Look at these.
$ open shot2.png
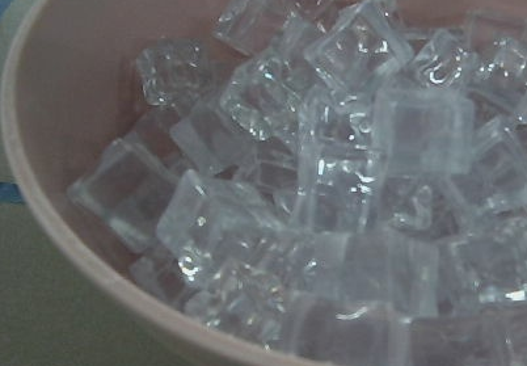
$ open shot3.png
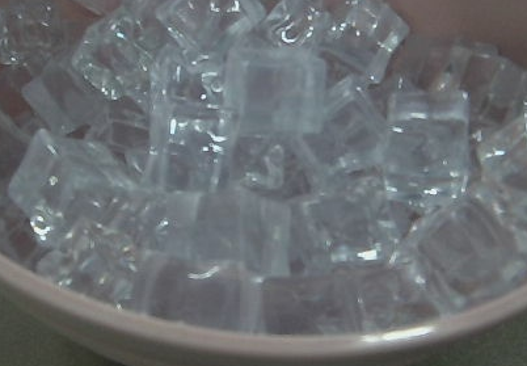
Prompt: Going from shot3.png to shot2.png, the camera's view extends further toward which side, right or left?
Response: Left

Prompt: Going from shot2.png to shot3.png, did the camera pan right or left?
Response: Right

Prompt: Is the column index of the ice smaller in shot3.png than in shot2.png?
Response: Yes

